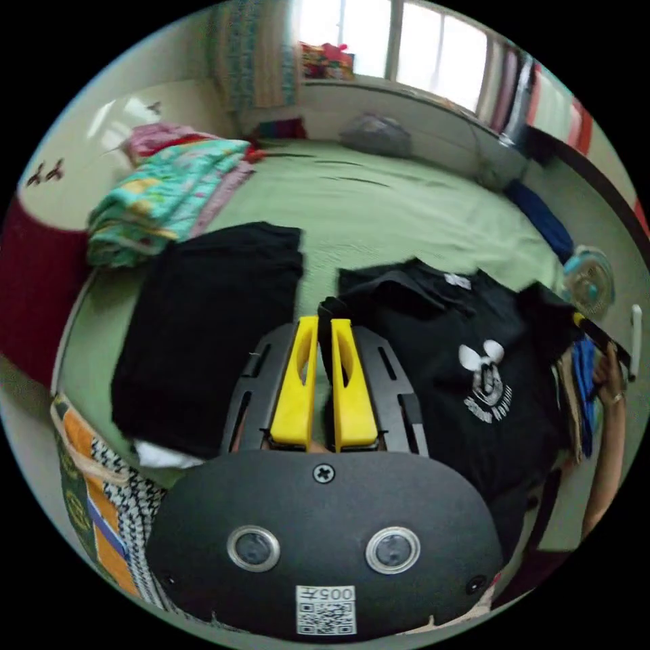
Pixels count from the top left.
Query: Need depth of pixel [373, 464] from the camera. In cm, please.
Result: It's 4.9 cm away.
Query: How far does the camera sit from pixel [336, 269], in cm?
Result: I'd estimate 29.1 cm.
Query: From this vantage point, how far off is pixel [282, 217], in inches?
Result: Around 14.1 in.
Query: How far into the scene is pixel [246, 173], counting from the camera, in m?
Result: Roughly 0.439 m.
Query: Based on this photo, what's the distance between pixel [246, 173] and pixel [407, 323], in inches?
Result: Approximately 24.8 in.
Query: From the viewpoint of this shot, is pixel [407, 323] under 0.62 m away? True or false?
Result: true
